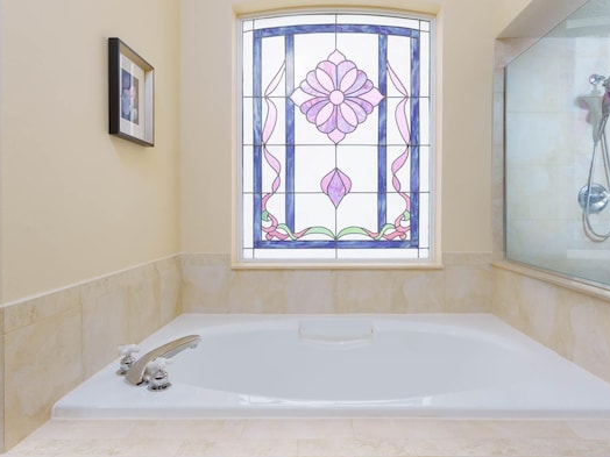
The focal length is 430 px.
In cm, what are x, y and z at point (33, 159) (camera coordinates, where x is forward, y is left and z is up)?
(113, 69, 17)

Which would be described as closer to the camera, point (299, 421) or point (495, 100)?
point (299, 421)

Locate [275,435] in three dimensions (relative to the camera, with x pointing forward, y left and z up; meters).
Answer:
(1.07, 0.07, -0.50)

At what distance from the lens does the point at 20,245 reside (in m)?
1.09

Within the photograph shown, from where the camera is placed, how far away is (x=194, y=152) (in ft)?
7.40

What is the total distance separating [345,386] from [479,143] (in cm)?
137

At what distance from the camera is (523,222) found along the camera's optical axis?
203cm

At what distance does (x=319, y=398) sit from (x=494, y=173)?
4.57 feet

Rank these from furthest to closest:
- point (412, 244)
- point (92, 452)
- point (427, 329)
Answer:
1. point (412, 244)
2. point (427, 329)
3. point (92, 452)

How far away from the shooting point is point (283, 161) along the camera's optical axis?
235 cm

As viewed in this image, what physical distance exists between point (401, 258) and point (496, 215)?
1.76ft

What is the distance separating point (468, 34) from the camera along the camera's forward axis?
2167mm

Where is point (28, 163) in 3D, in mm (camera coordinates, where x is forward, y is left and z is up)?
(1110, 686, 163)

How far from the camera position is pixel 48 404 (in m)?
1.18

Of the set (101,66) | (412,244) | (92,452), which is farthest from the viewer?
(412,244)

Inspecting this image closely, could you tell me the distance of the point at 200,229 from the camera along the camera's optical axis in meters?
2.27

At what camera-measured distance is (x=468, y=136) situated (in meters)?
2.19

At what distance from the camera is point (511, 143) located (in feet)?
6.94

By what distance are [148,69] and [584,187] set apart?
180cm

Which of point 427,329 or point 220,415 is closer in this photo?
point 220,415

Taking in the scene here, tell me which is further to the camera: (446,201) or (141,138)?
(446,201)

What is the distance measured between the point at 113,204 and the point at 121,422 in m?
0.75

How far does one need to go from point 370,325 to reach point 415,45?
151 cm
